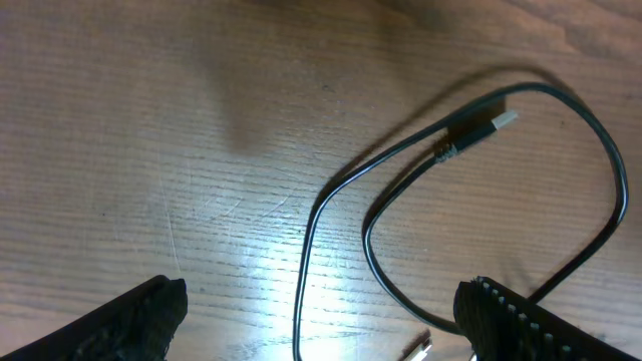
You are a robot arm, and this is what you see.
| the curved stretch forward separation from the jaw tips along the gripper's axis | 97 mm |
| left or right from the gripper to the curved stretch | Right |
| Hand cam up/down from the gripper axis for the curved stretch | Up |
